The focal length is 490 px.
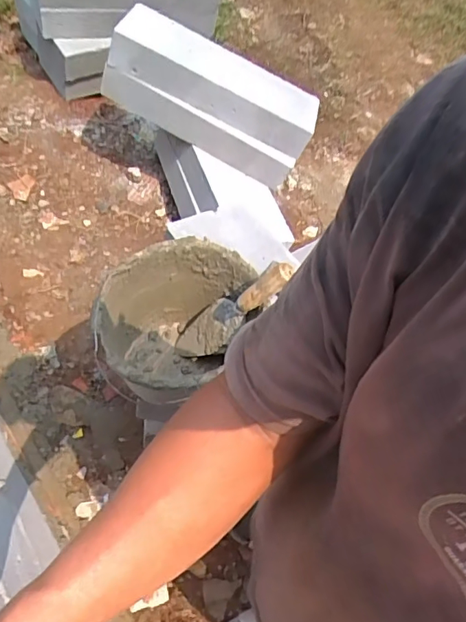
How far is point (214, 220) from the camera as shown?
102.4 centimetres

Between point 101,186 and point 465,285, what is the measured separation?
62.34 inches

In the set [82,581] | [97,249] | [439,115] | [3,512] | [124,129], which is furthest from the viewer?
[124,129]

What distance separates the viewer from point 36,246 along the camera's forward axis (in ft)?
4.945

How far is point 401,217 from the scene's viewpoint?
0.700 feet

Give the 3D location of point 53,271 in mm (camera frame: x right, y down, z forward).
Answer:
(-541, -119, 1477)

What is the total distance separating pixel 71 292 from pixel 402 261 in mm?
1361

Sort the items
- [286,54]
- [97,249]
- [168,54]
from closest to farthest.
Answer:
[168,54], [97,249], [286,54]

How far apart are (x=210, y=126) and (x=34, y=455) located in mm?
979

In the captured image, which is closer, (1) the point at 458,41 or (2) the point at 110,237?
(2) the point at 110,237

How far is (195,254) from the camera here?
85.6 cm

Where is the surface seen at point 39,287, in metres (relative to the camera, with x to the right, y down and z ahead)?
(-0.569, -0.070, 1.438)

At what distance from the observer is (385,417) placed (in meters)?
0.242

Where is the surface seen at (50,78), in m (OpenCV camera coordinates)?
(-0.648, -0.826, 1.735)

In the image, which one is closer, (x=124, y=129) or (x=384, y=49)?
(x=124, y=129)

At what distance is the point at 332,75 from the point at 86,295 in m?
1.437

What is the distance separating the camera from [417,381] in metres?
0.220

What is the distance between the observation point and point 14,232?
4.937 ft

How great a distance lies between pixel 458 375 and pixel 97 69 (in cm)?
186.0

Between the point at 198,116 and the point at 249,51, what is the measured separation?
0.954m

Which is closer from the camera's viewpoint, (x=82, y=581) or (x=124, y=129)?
(x=82, y=581)

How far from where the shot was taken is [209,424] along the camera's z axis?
0.323 m

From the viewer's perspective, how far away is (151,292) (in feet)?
2.902
